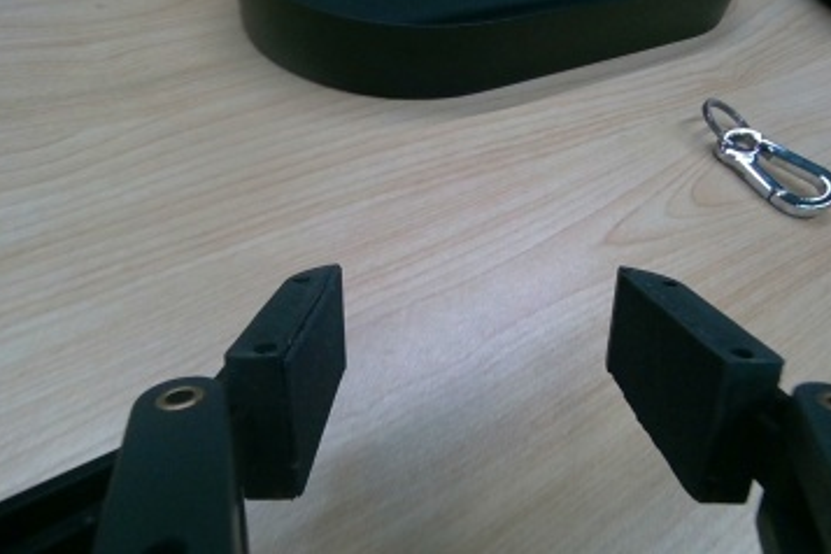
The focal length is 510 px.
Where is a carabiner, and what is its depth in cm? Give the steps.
Pixel: (743, 147)
Edges: (716, 133), (829, 206)
Size in pixels = √((829 - 716)² + (206 - 133)²) = 135 px
Actual size ≈ 4.9 cm
Depth = focal length × actual size / size in pixels = 510 × 4.9 / 135 = 18.5 cm
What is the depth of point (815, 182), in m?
0.191
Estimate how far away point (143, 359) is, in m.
0.129
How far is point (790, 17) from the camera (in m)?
0.308
